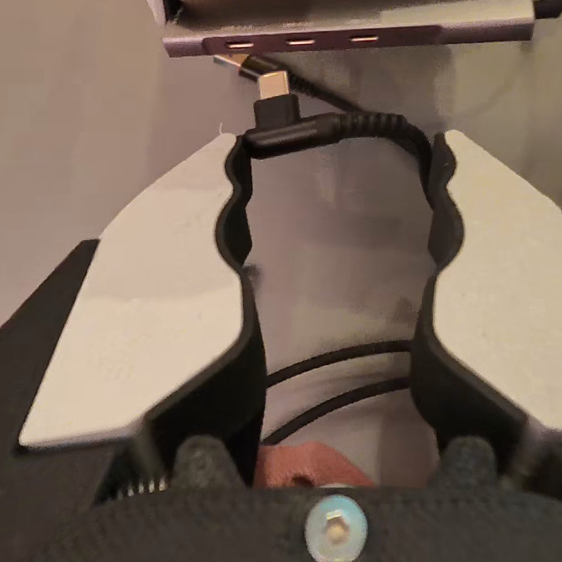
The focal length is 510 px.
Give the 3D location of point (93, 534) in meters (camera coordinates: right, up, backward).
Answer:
(-0.017, -0.023, -0.057)

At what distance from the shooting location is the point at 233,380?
0.07 metres

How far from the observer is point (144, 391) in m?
0.07

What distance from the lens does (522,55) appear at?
0.594 feet

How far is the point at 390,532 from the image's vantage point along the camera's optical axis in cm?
5.4

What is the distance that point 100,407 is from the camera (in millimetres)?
72

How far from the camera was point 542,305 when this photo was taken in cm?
7.6

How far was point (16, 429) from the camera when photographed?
0.232 ft

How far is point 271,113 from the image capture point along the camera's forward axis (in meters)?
0.12

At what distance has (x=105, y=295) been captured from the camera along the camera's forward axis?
3.37 inches

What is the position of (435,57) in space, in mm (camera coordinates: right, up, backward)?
(64, 92, -188)
